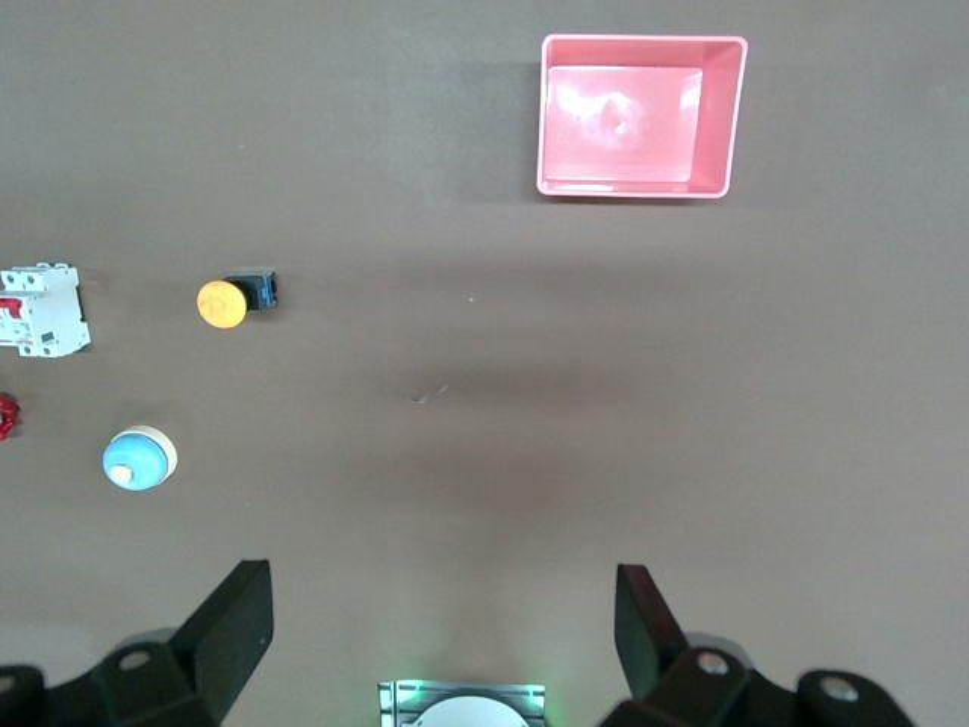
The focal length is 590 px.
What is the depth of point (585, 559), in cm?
62.8
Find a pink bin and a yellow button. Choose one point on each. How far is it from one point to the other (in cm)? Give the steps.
Pink bin: pixel (638, 121), depth ≈ 48.7 cm
Yellow button: pixel (220, 302), depth ≈ 46.1 cm
Difference in the image plane ≈ 37.0 cm
Depth difference = 48.7 − 46.1 = 2.6 cm
Straight-line distance = √(difference in the image plane² + depth difference²) = √(37.0² + 2.6²) = 37.1 cm
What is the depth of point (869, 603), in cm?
63.9
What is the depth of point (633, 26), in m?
0.47
